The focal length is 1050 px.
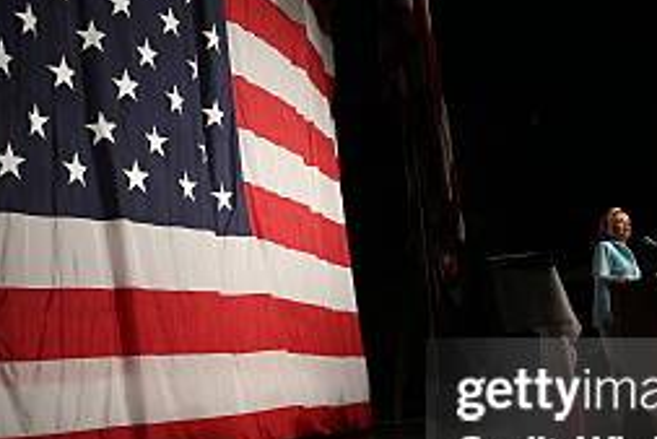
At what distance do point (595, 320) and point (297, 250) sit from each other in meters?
2.04

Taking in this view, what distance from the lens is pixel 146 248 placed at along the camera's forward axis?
15.8 ft

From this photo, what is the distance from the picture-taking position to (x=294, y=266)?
6.24m

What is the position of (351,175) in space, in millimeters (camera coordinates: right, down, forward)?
(184, -352, 8438)

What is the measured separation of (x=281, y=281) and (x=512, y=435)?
199 centimetres

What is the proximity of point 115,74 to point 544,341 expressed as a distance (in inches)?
89.9

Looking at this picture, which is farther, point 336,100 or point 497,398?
point 336,100

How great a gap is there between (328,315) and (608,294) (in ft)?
8.25

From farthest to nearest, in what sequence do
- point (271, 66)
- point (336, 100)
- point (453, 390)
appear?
point (336, 100)
point (271, 66)
point (453, 390)

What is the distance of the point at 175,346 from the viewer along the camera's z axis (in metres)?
4.92

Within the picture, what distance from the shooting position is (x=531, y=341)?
179 inches

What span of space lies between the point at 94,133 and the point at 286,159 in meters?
1.89

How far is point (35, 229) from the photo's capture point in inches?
166

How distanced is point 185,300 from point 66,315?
0.83 meters

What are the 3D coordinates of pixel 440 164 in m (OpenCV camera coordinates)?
(0.41, -0.20, 3.88)

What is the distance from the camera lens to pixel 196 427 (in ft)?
16.5

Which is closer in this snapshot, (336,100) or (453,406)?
(453,406)

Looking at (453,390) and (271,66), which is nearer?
(453,390)

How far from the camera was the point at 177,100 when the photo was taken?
5.24 m

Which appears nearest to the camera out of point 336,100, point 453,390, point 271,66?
point 453,390

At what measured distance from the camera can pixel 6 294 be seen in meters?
4.04

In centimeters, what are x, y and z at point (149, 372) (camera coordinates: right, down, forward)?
(-81, 69, 470)

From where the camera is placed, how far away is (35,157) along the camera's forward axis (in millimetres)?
4273
